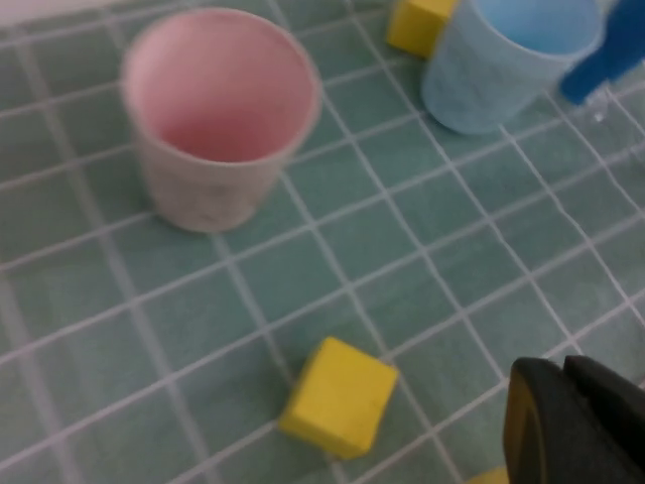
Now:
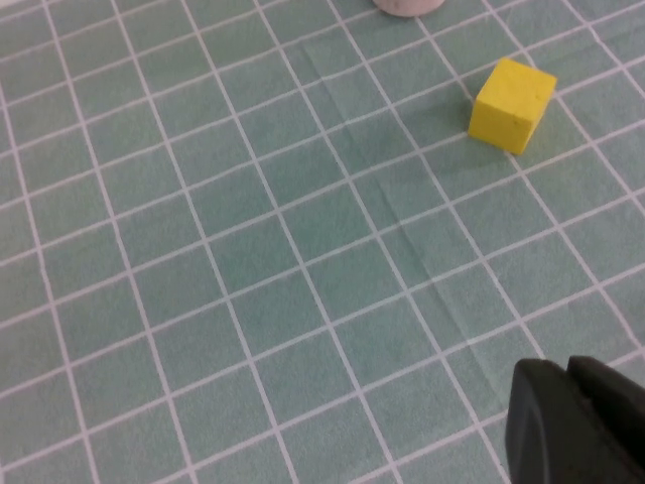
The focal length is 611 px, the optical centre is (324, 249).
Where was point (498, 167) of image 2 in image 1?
[317, 478]
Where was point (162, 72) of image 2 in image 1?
out of view
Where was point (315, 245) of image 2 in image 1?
out of view
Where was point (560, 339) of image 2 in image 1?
out of view
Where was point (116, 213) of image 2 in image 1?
out of view
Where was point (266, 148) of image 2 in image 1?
out of view
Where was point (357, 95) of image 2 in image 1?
[120, 357]
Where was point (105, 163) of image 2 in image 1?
out of view
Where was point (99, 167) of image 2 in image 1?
out of view
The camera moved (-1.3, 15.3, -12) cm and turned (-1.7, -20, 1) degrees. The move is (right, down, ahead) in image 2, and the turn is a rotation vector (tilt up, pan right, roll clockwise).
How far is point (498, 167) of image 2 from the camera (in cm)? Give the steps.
In image 1: (317, 478)
Lens distortion: small
Without the rotation = (317, 478) rotated by (1.7, 20, -1) degrees = (542, 469)
Shift in y = 469 - 167 = 302 px
Pixels from centre = 469 - 249 = 220 px
Depth = (focal length · move down - pixels from centre · move ahead) / shift = (611 · 15.3 - 220 · (-12)) / 302 = (9348.3 - (-2640)) / 302 = 11988.3 / 302 = 39.7 cm
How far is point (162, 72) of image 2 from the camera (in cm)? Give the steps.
In image 1: out of view, so can't triangulate
Depth by eye ≈ 45.9 cm
